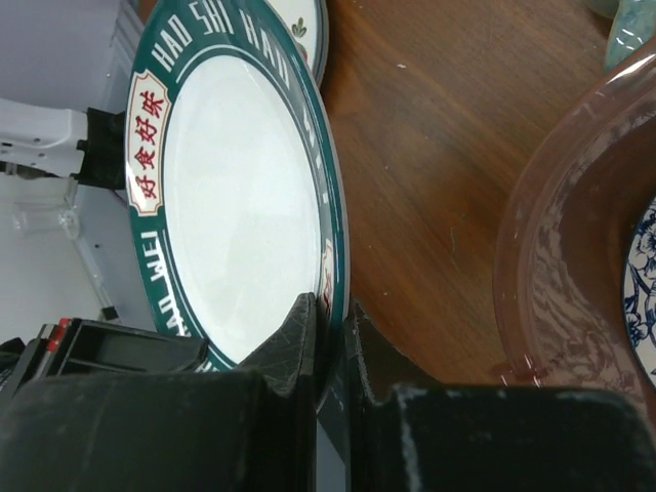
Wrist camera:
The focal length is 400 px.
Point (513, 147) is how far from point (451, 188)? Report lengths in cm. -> 5.7
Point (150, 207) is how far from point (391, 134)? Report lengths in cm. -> 21.7
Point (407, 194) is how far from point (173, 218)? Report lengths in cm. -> 20.6
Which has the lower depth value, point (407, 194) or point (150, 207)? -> point (150, 207)
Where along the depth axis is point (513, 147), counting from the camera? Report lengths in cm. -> 30.0
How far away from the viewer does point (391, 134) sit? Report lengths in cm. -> 36.5
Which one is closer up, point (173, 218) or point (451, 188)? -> point (173, 218)
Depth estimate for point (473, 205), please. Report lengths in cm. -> 32.7
